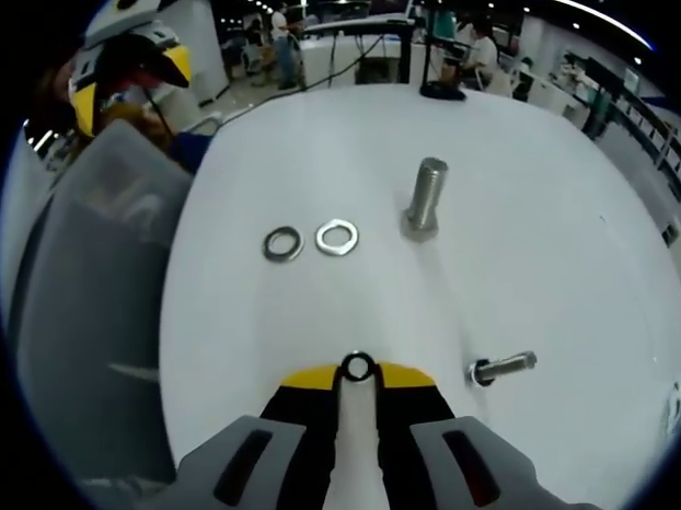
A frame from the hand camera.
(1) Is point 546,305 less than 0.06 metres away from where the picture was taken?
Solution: No.
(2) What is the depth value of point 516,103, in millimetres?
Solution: Around 413 millimetres.
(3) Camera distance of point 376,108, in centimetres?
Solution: Around 32.6 centimetres.
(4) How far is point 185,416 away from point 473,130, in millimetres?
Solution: Around 483 millimetres.
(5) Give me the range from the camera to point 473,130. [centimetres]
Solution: Around 28.3 centimetres.
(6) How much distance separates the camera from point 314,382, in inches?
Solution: Around 3.3 inches.
